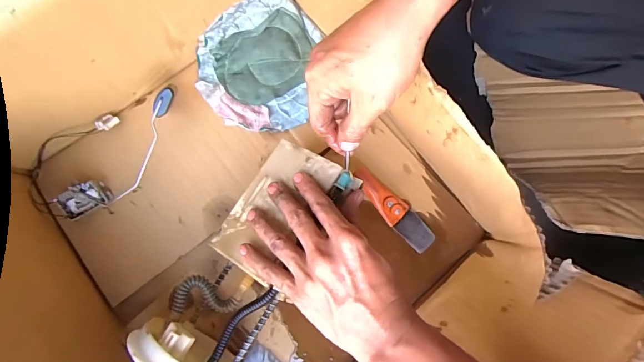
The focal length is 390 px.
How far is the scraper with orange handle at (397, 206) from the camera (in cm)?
45.7
